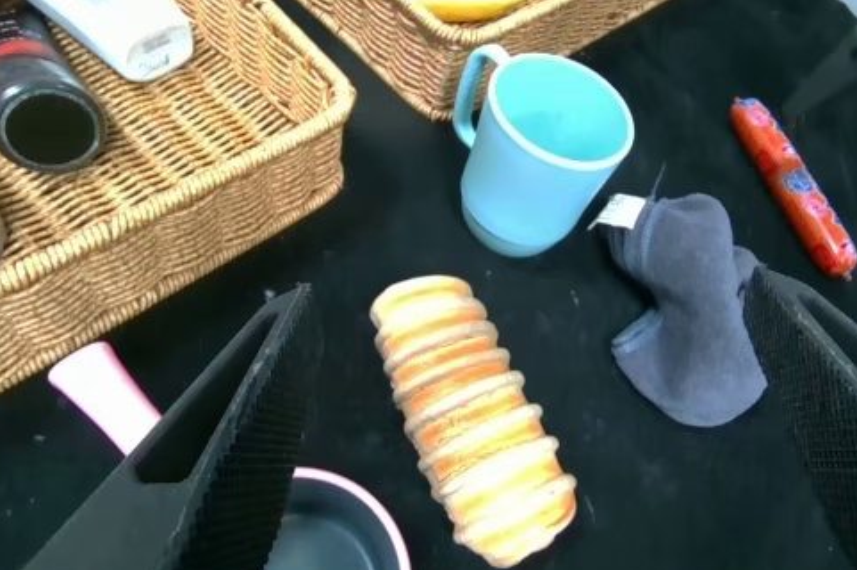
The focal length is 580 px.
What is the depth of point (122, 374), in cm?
20.9
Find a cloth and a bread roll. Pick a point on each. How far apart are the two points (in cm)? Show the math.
Cloth: at (693, 317), depth ≈ 32.4 cm
Bread roll: at (469, 440), depth ≈ 25.9 cm
Offset across the image ≈ 13.6 cm
Depth offset = 32.4 - 25.9 = 6.5 cm
Total distance = √(offset across the image² + depth offset²) = √(13.6² + 6.5²) = 15.1 cm
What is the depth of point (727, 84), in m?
0.509
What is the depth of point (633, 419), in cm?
32.6
